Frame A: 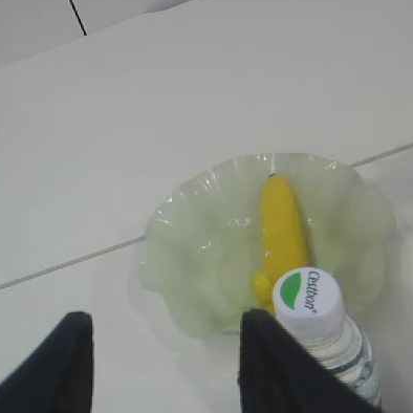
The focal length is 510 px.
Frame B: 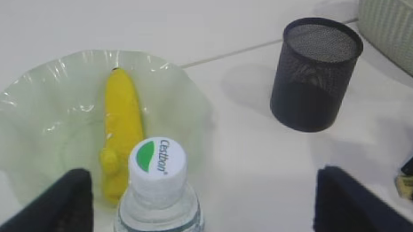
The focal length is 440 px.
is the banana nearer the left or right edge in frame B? left
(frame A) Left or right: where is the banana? right
